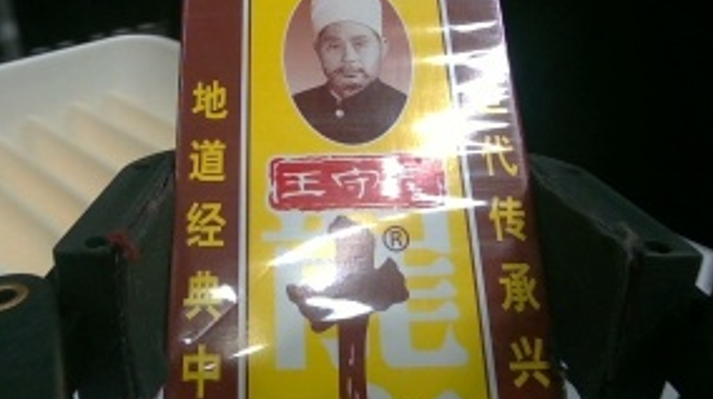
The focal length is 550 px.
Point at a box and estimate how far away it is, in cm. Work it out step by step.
Position in the image: (362, 362)
Edge pixels: (179, 205), (530, 205)
Span in the image = 530 - 179 = 351 px
True span ~ 5.1 cm
Distance from the camera = focal length * true span / span in the image = 550 * 5.1 / 351 = 8.0 cm
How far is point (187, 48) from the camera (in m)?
0.09
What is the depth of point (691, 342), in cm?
6.2
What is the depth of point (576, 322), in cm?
7.2
